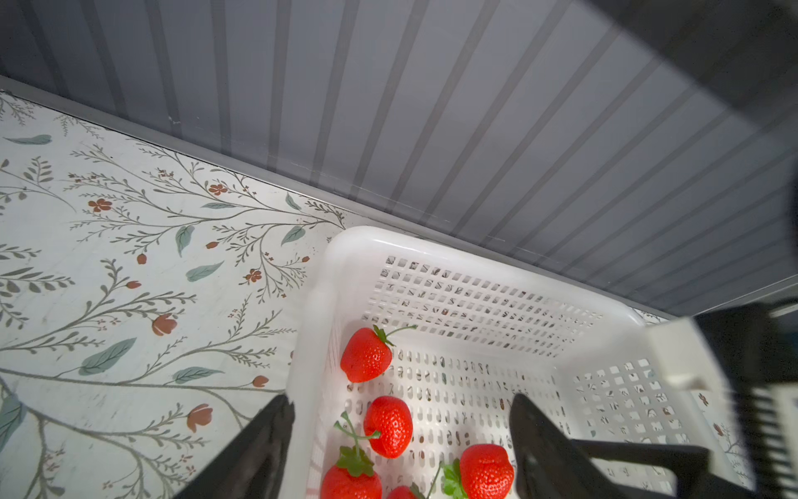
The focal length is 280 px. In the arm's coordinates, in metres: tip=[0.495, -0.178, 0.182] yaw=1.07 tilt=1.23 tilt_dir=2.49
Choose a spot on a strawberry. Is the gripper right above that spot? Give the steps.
Strawberry: at (389, 418)
Going straight down, the gripper lands at: (315, 465)
Offset right in the picture ≈ 0.043 m
Offset up in the picture ≈ 0.024 m
Picture right, in the arm's axes = (cos(yaw), sin(yaw)) = (cos(1.07), sin(1.07)) = (0.480, 0.877)
Picture up, in the arm's axes = (-sin(yaw), cos(yaw)) = (-0.877, 0.480)
Move = offset right × picture right + offset up × picture up = 0.043 × (0.480, 0.877) + 0.024 × (-0.877, 0.480) = (0.000, 0.049) m
Target = tip + move = (0.495, -0.178) + (0.000, 0.049) = (0.495, -0.129) m
Length of the move = √(0.000² + 0.049²) = 0.049 m
Lined up (within 0.02 m)? 0.049 ≥ 0.02, so no
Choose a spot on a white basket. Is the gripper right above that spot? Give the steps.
White basket: at (513, 331)
Going straight down, the gripper lands at: (315, 465)
Offset right in the picture ≈ 0.178 m
Offset up in the picture ≈ 0.109 m
Picture right, in the arm's axes = (cos(yaw), sin(yaw)) = (cos(1.07), sin(1.07)) = (0.480, 0.877)
Picture up, in the arm's axes = (-sin(yaw), cos(yaw)) = (-0.877, 0.480)
Move = offset right × picture right + offset up × picture up = 0.178 × (0.480, 0.877) + 0.109 × (-0.877, 0.480) = (-0.010, 0.208) m
Target = tip + move = (0.495, -0.178) + (-0.010, 0.208) = (0.485, 0.030) m
Length of the move = √((-0.010)² + 0.208²) = 0.208 m
Lined up (within 0.02 m)? 0.208 ≥ 0.02, so no
